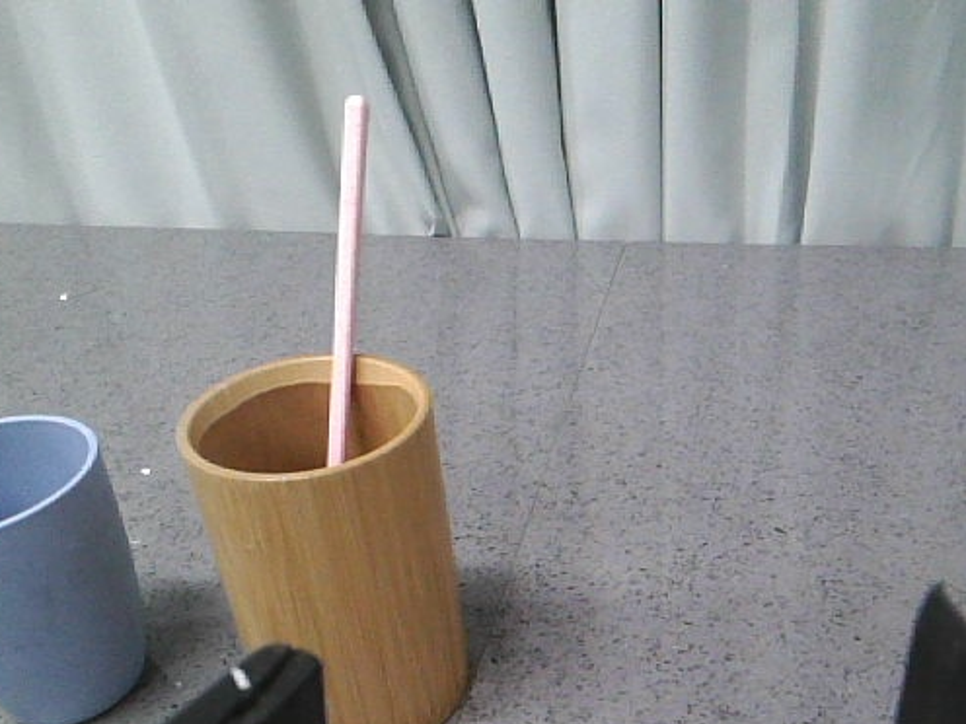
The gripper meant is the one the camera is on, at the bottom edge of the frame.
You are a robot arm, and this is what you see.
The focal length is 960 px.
Operator: Are the gripper and the tan bamboo holder at (335,563) aligned to within 4.9 cm?
Options: No | Yes
Robot: No
Operator: Would the gripper still be short of the tan bamboo holder at (335,563) after advancing 41 cm in the direction it points?
Options: No | Yes
Robot: No
Operator: What's the lateral misalignment of the cup at (55,592) relative to the jaws?
Options: left: 19.1 cm | right: 19.1 cm
Robot: left: 19.1 cm
Operator: Quick check: fingertips to the cup at (55,592), along the approach axis, how far?
Options: 20.0 cm | 11.8 cm
Robot: 20.0 cm
